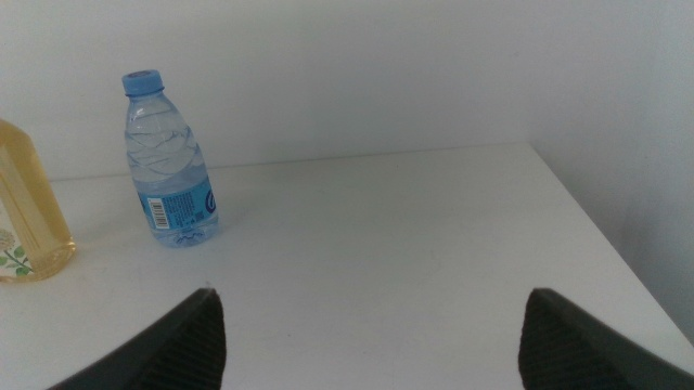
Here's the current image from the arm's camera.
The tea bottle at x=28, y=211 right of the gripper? Nope.
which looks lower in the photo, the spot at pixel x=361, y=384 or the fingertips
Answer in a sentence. In the photo, the spot at pixel x=361, y=384 appears lower than the fingertips.
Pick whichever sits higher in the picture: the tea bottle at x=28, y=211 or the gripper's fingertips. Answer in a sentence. In the picture, the tea bottle at x=28, y=211 appears higher than the gripper's fingertips.
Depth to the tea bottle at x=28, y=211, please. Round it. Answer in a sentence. The depth is 17 in.
